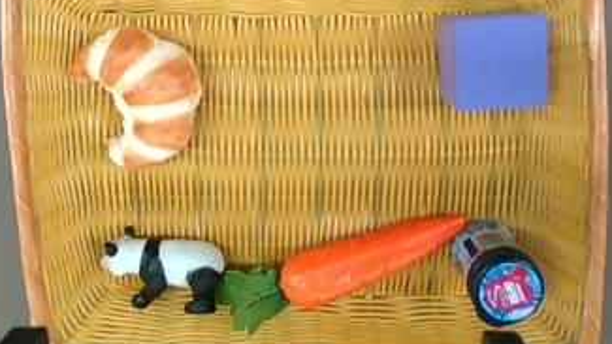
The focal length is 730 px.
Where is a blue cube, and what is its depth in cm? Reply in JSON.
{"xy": [490, 53], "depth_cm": 47.2}
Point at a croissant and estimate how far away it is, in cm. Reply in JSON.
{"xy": [147, 72], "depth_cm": 48.8}
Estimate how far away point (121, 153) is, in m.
0.51
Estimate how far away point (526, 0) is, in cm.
50.5
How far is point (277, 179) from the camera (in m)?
0.55
